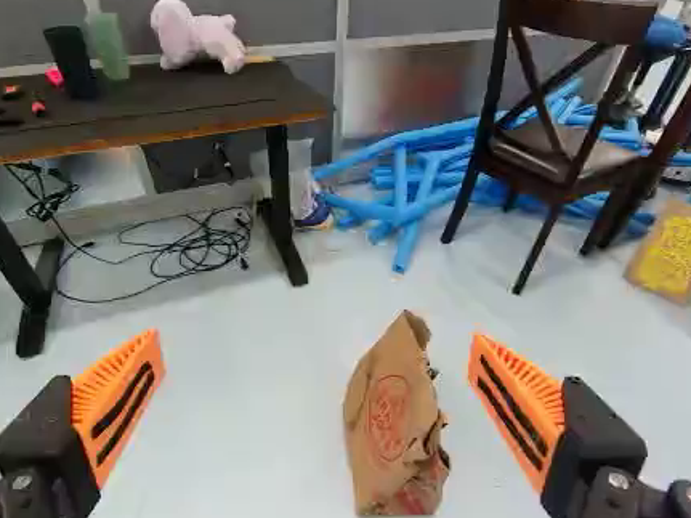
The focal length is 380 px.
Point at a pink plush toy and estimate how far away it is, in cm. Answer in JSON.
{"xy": [198, 31], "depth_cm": 124.1}
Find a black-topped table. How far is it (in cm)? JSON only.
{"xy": [165, 125], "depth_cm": 93.1}
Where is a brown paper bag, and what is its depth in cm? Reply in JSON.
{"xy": [396, 422], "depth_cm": 84.8}
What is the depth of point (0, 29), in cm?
117.8
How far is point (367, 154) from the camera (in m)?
1.83
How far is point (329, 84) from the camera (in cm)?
164.1
